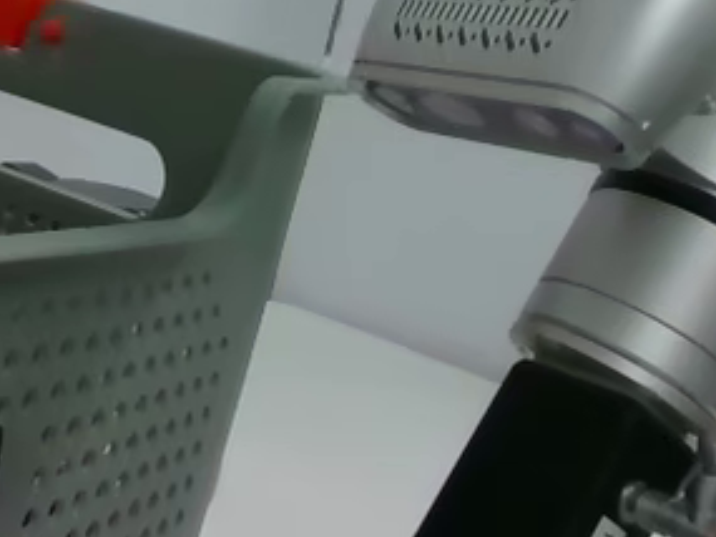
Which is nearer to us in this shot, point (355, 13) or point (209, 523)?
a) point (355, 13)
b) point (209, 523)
b)

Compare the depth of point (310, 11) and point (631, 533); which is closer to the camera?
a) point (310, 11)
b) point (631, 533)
b)

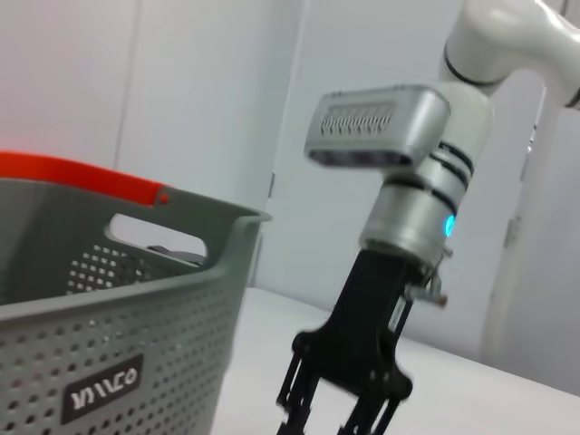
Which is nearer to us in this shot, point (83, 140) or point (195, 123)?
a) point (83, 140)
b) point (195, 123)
a)

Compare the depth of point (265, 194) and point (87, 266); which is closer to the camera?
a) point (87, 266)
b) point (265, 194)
a)

